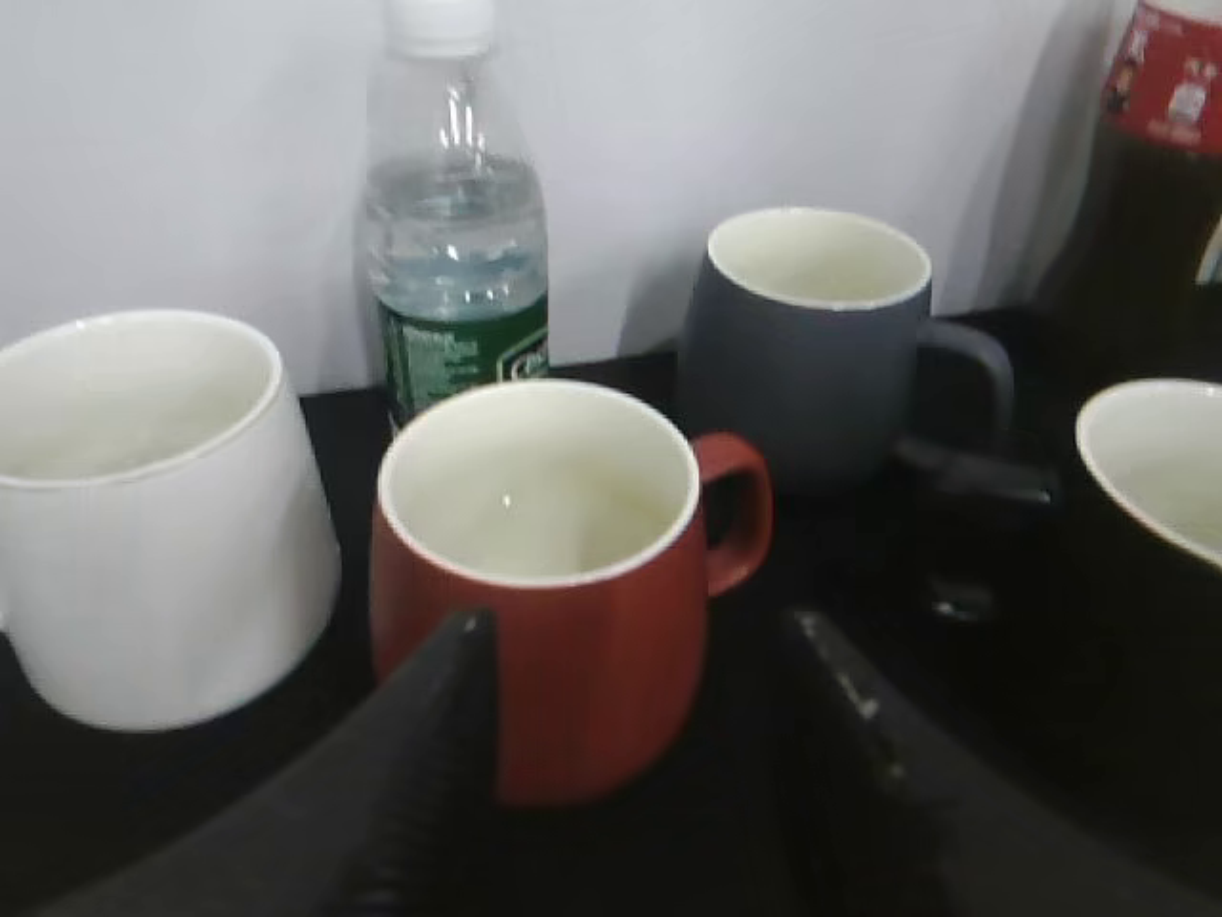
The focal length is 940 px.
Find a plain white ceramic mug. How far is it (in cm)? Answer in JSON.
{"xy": [153, 511], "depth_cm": 22.1}
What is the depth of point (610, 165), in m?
0.36
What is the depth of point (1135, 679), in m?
0.23
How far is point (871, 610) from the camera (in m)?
0.29
